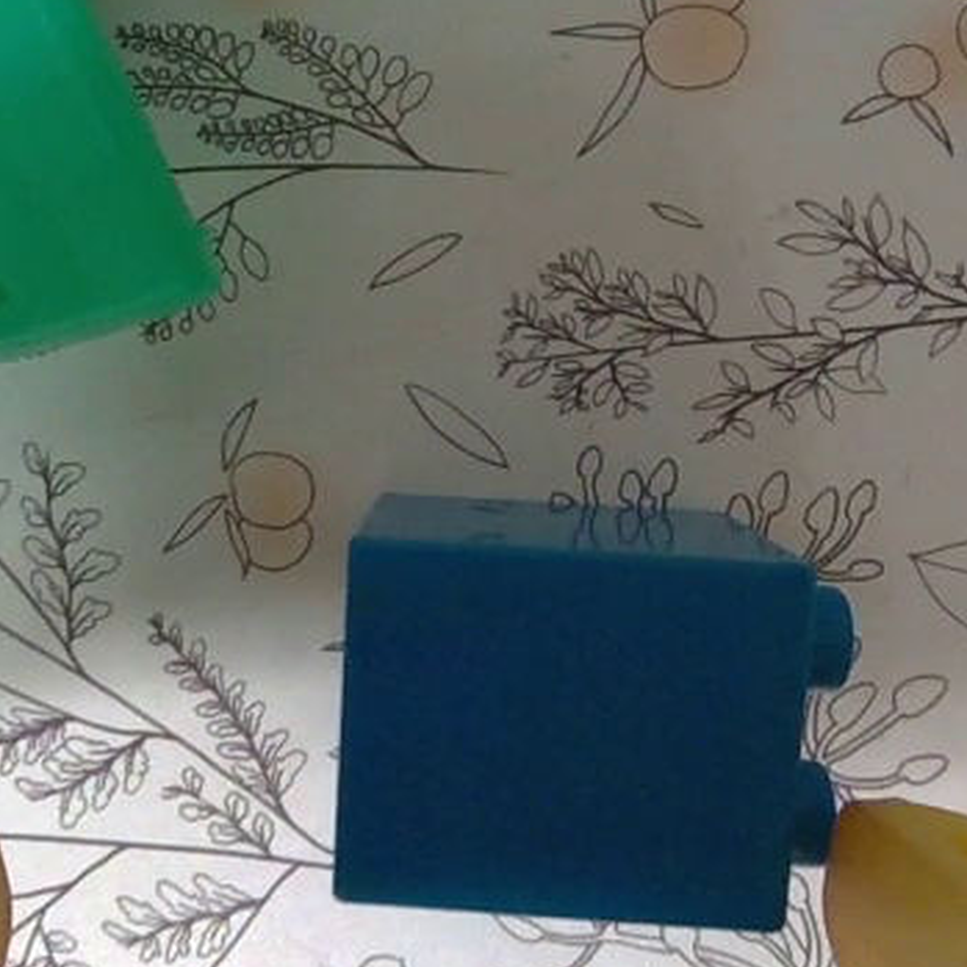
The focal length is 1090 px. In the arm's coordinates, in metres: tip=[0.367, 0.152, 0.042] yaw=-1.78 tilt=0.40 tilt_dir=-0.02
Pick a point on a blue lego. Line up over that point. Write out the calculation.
Blue lego: pixel (577, 688)
Going straight down, the gripper lands at: (418, 862)
Gap right in the picture ≈ 0.013 m
Gap up in the picture ≈ 0.016 m
Picture right, in the arm's axes = (cos(yaw), sin(yaw)) = (cos(-1.78), sin(-1.78)) = (-0.208, -0.978)
Picture up, in the arm's axes = (-sin(yaw), cos(yaw)) = (0.978, -0.208)
Move = gap right * picture right + gap up * picture up = 0.013 * (-0.208, -0.978) + 0.016 * (0.978, -0.208) = (0.013, -0.016) m
Target = tip + move = (0.367, 0.152) + (0.013, -0.016) = (0.380, 0.136) m
Length of the move = sqrt(0.013^2 + (-0.016)^2) = 0.021 m
Lined up to begin with (within 0.02 m)? 0.021 >= 0.02, so no
